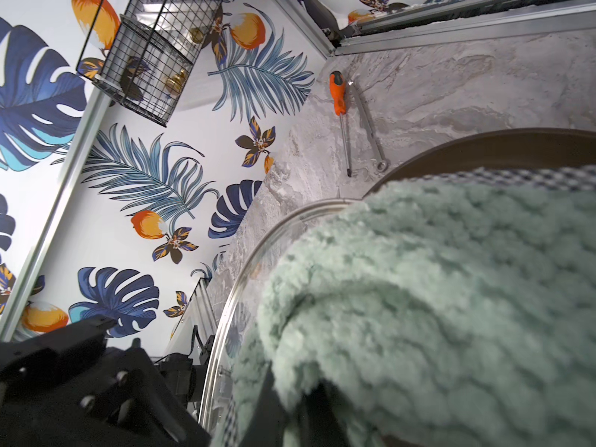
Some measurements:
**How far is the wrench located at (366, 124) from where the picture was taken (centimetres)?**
It's 47.2 centimetres away.

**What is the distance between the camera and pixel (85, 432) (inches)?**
4.7 inches.

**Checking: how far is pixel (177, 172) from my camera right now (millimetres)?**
Looks like 631 millimetres.

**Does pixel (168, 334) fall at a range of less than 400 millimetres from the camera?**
no

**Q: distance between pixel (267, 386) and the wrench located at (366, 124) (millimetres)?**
Close to 476 millimetres.

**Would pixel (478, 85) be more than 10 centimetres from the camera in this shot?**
yes

